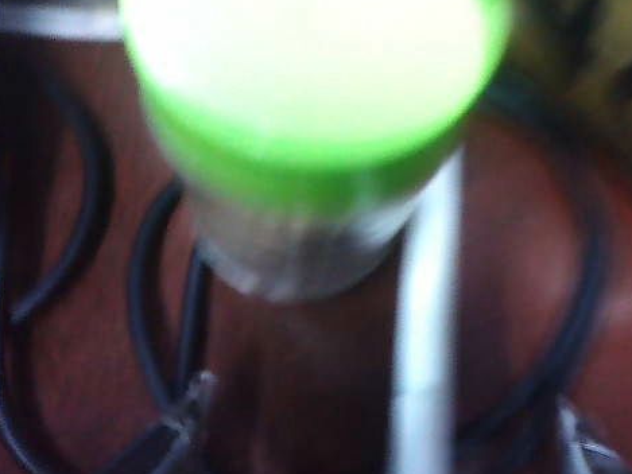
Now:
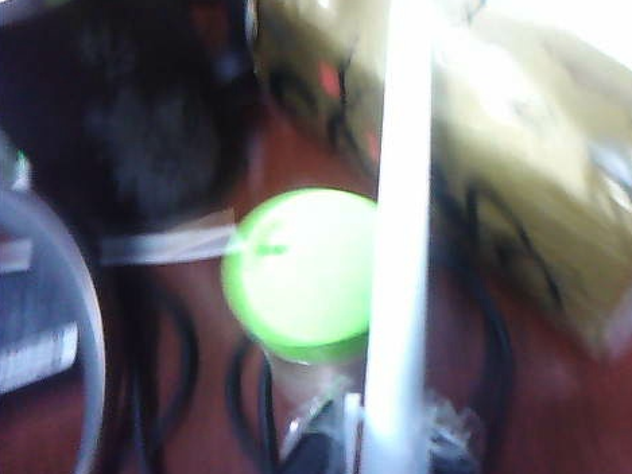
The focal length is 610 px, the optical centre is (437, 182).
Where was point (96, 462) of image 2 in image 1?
out of view
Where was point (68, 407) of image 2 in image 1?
out of view
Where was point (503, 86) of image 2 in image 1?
out of view
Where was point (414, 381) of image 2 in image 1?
moved
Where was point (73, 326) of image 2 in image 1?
out of view
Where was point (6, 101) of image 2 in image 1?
out of view
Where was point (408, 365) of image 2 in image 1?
moved
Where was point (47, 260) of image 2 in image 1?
out of view
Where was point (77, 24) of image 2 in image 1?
out of view
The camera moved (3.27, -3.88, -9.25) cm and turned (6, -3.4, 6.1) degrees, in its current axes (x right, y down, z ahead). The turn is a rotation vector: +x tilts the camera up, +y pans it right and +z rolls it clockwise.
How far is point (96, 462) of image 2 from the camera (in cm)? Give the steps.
In image 1: out of view, so can't triangulate
Estimated depth ≈ 19.8 cm
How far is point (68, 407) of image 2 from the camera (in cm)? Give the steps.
In image 1: out of view, so can't triangulate
Estimated depth ≈ 22.0 cm
